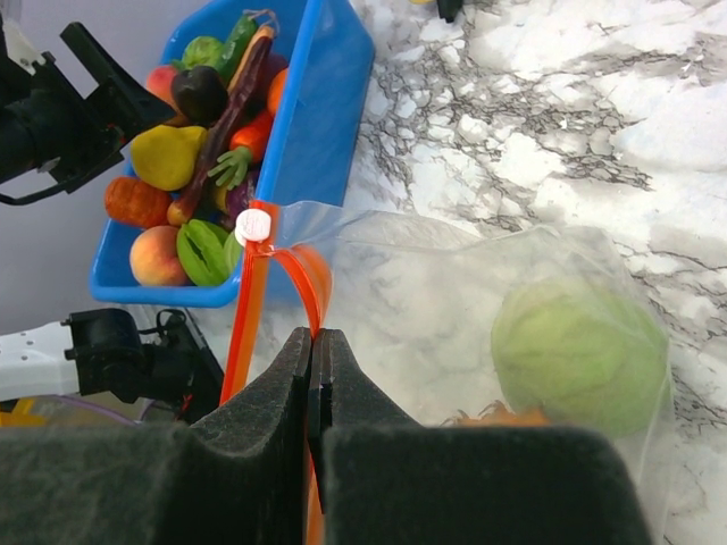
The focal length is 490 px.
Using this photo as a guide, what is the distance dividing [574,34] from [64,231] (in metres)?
0.695

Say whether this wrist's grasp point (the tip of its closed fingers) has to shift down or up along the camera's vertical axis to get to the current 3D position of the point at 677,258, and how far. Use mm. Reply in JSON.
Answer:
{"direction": "up", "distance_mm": 29}

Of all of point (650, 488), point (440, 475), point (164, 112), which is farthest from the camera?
point (164, 112)

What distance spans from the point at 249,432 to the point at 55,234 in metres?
0.768

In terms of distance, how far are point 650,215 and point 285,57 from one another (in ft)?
1.474

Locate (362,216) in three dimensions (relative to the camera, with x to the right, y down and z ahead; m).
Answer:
(-0.001, -0.057, 0.501)

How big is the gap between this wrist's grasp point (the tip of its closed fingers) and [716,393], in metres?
0.265

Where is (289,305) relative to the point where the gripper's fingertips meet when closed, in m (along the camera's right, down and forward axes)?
(-0.067, 0.017, 0.378)

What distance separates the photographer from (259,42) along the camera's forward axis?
1.819 ft

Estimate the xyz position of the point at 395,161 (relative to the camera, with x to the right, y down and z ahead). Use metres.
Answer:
(0.032, -0.113, 0.506)

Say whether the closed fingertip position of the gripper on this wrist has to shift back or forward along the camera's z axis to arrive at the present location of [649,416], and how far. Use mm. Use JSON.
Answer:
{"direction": "forward", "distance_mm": 130}

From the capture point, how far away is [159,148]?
1.713 feet

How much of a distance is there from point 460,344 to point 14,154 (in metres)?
0.373

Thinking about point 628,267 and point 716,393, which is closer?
point 716,393

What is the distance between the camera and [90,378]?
49.0 cm

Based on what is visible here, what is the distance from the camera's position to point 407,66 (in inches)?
21.38

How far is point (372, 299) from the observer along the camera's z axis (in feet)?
1.526

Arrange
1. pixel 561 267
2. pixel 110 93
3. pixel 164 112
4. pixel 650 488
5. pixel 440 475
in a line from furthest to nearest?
pixel 164 112, pixel 110 93, pixel 561 267, pixel 650 488, pixel 440 475

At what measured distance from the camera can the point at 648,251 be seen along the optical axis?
338mm

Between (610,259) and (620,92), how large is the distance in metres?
0.137

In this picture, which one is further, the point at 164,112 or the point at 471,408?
the point at 164,112

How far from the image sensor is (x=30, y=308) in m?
0.723

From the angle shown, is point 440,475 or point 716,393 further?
point 716,393

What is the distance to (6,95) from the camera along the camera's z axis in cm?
34.0

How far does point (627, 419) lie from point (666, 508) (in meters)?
0.063

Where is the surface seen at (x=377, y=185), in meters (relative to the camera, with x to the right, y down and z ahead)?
(0.014, -0.090, 0.511)

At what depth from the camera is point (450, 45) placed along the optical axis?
0.513m
